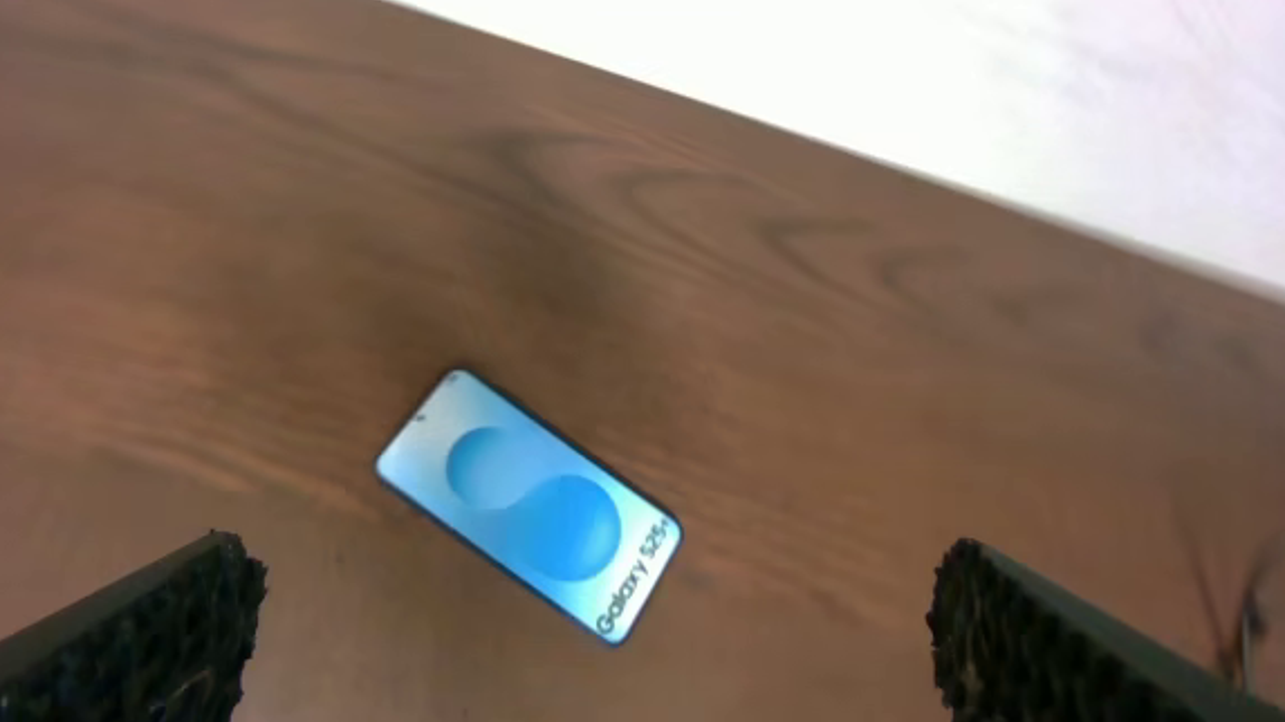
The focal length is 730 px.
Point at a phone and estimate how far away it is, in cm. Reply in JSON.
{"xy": [523, 496], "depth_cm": 38.6}
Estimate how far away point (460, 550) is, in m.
0.372
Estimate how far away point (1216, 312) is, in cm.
62.4
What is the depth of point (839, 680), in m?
0.395
